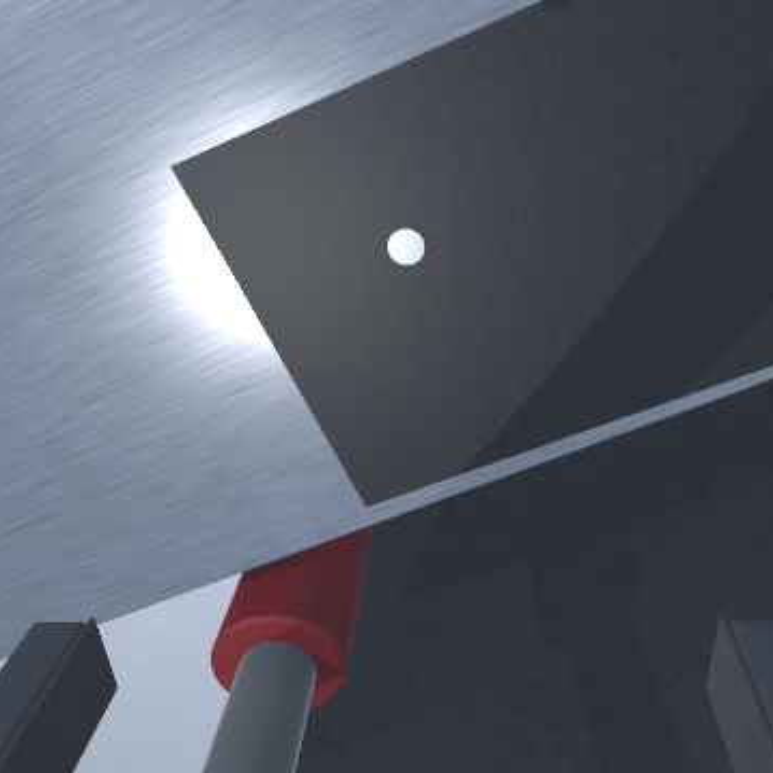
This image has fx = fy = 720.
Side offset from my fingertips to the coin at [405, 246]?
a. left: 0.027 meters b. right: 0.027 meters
a.
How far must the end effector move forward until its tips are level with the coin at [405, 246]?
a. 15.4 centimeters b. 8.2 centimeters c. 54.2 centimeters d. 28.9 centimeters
d.
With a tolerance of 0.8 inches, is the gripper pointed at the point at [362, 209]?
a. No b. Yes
a.
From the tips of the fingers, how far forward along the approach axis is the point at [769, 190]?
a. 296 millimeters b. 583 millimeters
a.
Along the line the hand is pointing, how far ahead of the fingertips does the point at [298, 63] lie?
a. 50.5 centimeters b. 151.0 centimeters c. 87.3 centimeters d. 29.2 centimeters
d.
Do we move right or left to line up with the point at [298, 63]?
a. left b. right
a.
